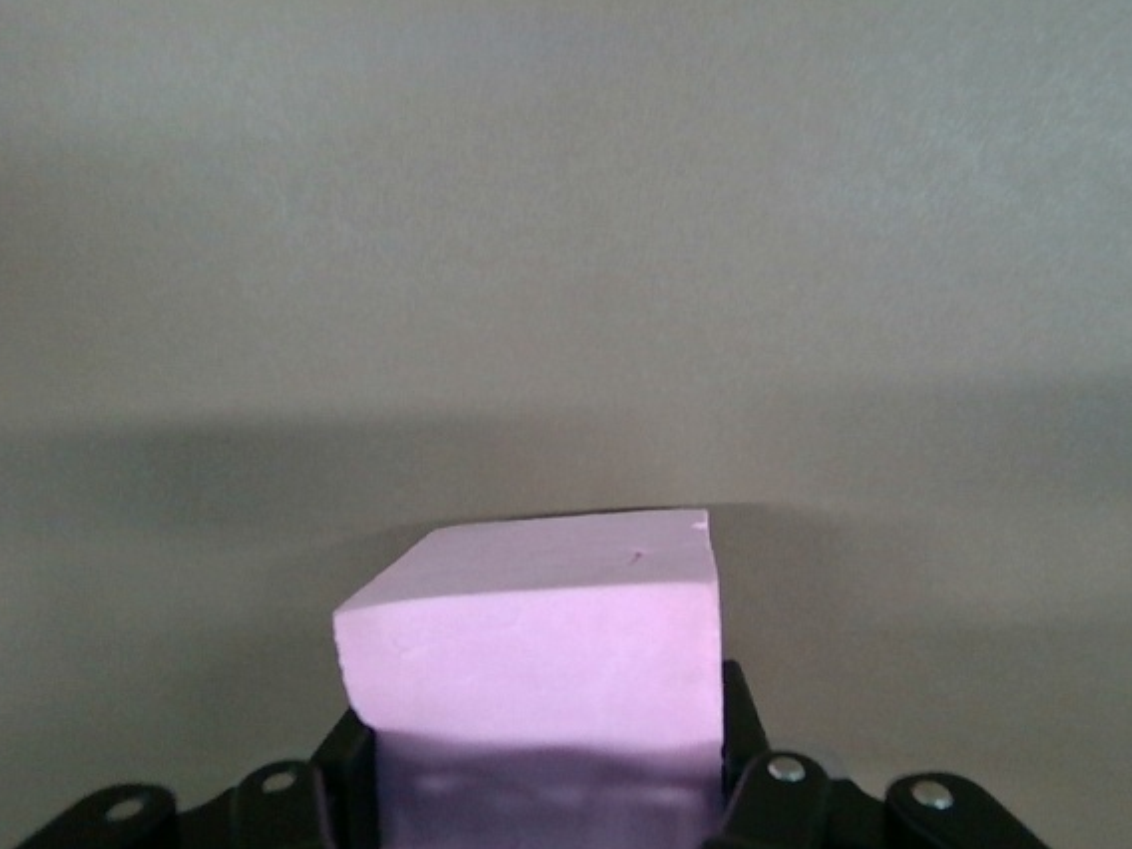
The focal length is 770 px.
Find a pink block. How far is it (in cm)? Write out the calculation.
Position in the image: (533, 660)
Opposite edges: (357, 711), (719, 694)
Size in the image = sqrt((719 - 357)^2 + (711 - 694)^2) = 362 px
Real size: about 5.7 cm
Distance from the camera = focal length * real size / size in the image = 770 * 5.7 / 362 = 12.1 cm
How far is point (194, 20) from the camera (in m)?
0.19
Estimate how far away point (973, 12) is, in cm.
17.8
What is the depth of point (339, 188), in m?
0.19
